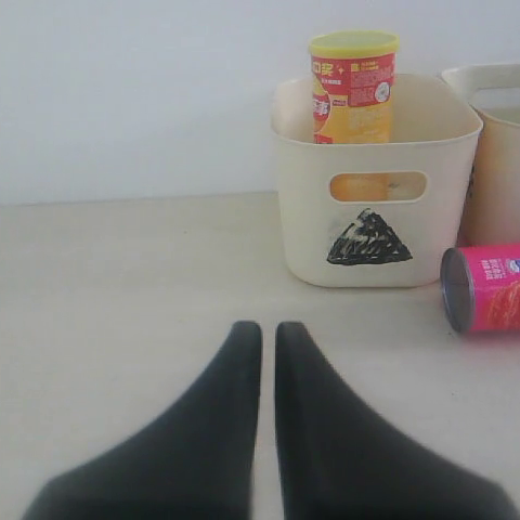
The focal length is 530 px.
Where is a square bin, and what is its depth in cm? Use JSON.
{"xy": [351, 235], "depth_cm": 45.4}
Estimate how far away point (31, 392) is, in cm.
39.3
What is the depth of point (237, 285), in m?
0.51
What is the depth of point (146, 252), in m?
0.57
